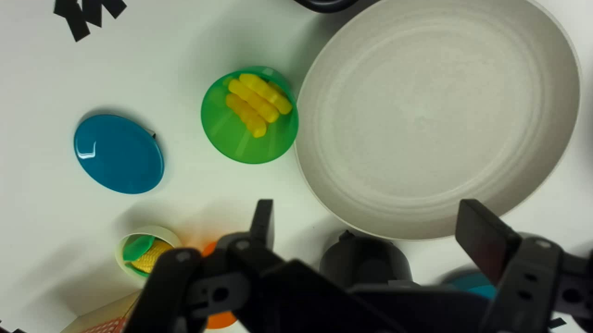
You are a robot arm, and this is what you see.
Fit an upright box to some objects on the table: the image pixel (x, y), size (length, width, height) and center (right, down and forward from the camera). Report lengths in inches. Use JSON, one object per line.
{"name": "orange plastic object", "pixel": [254, 123], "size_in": [1.7, 0.5, 2.4], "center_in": [-1.7, -2.1, 12.3]}
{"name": "green bowl", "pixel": [224, 129], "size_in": [3.0, 2.9, 2.7], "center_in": [-1.5, -2.1, 12.1]}

